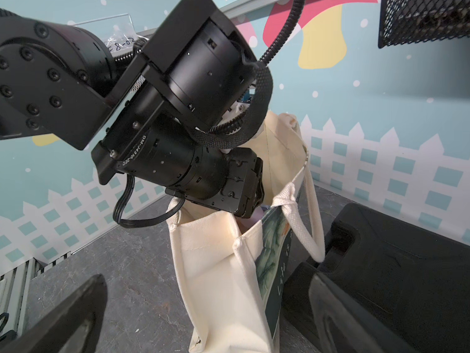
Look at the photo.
<question>How far do the fingertips need to slide left or right to match up with the canvas bag at (x=225, y=338) (metres)? Round it.</question>
<answer>right: 0.02</answer>
<question>How far must the jaws travel forward to reach the level of the canvas bag at (x=225, y=338) (metres)? Round it. Digits only.</question>
<answer>0.10</answer>
<question>Find the gripper-frame vertical offset from the pointing axis to the canvas bag at (x=225, y=338). Use metres. Round it.</question>
<answer>down: 0.24</answer>
